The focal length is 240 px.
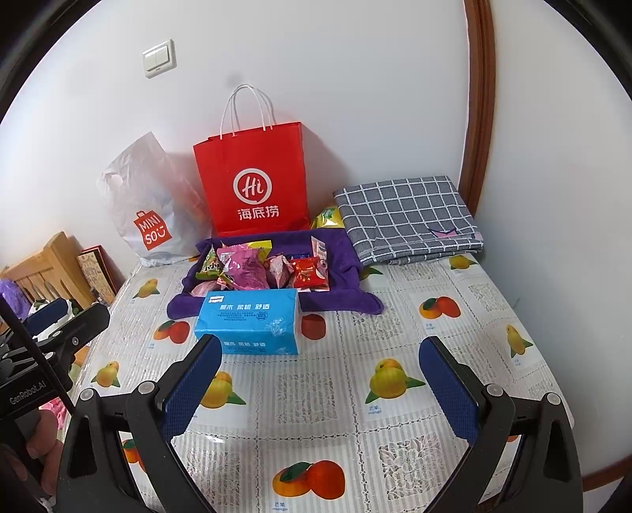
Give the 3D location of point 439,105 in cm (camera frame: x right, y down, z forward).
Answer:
(30.5, -42.0, 46.7)

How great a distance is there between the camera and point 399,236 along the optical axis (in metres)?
0.512

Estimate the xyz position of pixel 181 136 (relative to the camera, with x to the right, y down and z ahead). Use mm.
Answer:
(-345, -328, 463)

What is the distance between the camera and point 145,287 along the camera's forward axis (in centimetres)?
47.5

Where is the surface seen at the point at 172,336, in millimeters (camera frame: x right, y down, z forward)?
(-268, 122, 367)

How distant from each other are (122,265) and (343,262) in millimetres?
829

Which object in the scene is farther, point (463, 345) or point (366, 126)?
point (366, 126)

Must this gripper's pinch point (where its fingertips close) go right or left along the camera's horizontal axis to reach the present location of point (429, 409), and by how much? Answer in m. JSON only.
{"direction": "right", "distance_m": 0.140}

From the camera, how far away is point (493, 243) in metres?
0.556

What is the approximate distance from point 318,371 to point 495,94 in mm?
741

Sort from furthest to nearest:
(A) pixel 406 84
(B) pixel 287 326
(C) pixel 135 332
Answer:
(A) pixel 406 84 > (C) pixel 135 332 > (B) pixel 287 326

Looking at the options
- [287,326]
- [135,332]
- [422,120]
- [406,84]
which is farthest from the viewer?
[422,120]

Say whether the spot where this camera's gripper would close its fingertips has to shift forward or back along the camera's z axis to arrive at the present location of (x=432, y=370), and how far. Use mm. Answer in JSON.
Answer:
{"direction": "back", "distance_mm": 36}

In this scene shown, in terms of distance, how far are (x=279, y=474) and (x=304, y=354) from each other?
180 millimetres

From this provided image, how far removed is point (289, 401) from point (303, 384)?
1.29 inches

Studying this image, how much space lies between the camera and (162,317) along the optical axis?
0.404 m

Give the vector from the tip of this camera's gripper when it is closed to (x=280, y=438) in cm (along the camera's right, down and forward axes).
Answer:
(-5.1, 17.0, 11.3)

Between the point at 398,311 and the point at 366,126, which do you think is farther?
the point at 366,126

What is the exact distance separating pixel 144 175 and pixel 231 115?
23.7 centimetres

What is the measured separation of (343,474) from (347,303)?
26.3 centimetres

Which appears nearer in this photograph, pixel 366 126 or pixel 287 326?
pixel 287 326

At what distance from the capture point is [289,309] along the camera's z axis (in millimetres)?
337

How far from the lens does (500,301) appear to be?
1.255 feet

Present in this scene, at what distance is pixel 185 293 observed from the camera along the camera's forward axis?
16.10 inches

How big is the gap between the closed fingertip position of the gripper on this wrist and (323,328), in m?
0.257

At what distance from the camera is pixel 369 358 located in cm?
33.0

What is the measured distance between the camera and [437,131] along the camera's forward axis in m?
0.514
